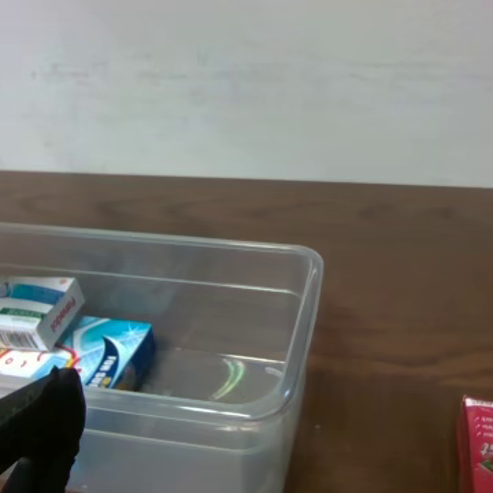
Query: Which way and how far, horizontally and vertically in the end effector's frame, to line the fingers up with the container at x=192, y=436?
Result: 4.8 centimeters left; 8.2 centimeters down
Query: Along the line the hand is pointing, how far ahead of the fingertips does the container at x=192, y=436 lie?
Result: 6.6 centimeters
